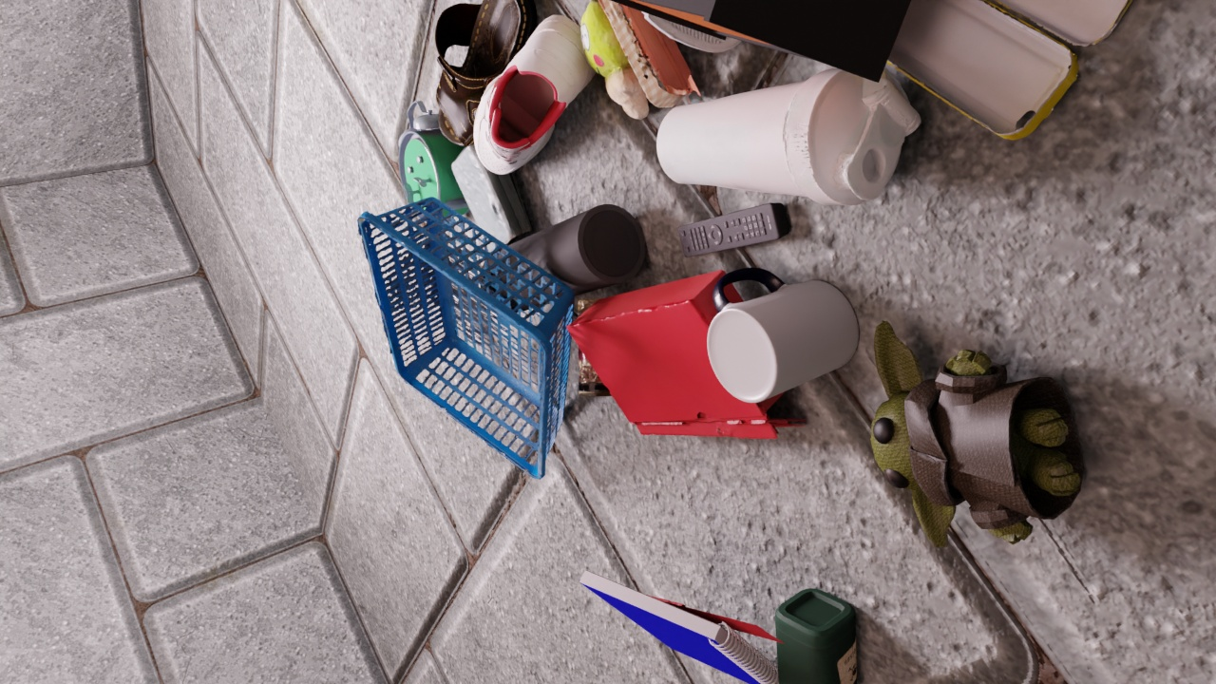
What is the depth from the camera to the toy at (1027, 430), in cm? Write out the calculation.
Opposite edges: (876, 328), (1075, 494)
Real size parallel to the image plane ~ 18.2 cm
Apparent size = sqrt((1075 - 876)**2 + (494 - 328)**2) = 259 px
Focal length ~ 870 px
Distance from the camera = focal length * real size / apparent size = 870 * 18.2 / 259 = 61.1 cm
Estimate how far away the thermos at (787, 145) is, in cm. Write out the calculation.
Opposite edges: (662, 120), (903, 143)
Real size parallel to the image plane ~ 18.6 cm
Apparent size = sqrt((903 - 662)**2 + (143 - 120)**2) = 242 px
Distance from the camera = focal length * real size / apparent size = 870 * 18.6 / 242 = 66.9 cm
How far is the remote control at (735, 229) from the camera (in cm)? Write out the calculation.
Opposite edges: (681, 244), (789, 217)
Real size parallel to the image plane ~ 10.1 cm
Apparent size = sqrt((789 - 681)**2 + (244 - 217)**2) = 111 px
Distance from the camera = focal length * real size / apparent size = 870 * 10.1 / 111 = 79.2 cm
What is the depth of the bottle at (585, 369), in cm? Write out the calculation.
Opposite edges: (592, 298), (594, 396)
Real size parallel to the image plane ~ 10.7 cm
Apparent size = sqrt((594 - 592)**2 + (396 - 298)**2) = 98 px
Distance from the camera = focal length * real size / apparent size = 870 * 10.7 / 98 = 95.0 cm
